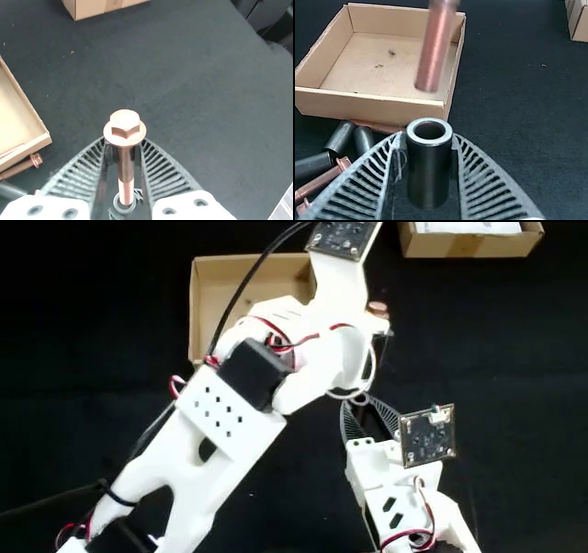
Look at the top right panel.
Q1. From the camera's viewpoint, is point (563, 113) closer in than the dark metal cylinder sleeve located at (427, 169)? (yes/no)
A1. No

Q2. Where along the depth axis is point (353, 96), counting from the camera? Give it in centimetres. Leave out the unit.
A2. 28.4

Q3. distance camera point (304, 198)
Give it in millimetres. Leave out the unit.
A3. 258

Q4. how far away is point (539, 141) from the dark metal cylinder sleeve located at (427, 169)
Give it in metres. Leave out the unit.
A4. 0.204

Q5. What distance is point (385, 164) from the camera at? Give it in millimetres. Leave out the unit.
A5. 109

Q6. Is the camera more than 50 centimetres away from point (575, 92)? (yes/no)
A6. No

